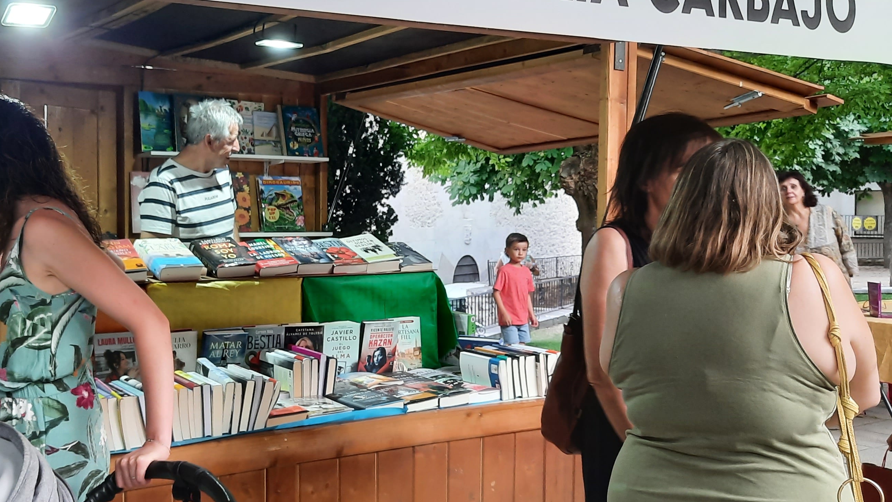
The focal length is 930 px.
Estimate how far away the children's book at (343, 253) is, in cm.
425.4
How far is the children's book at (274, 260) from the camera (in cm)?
404.3
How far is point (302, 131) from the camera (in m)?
7.195
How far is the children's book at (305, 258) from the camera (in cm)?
418.8
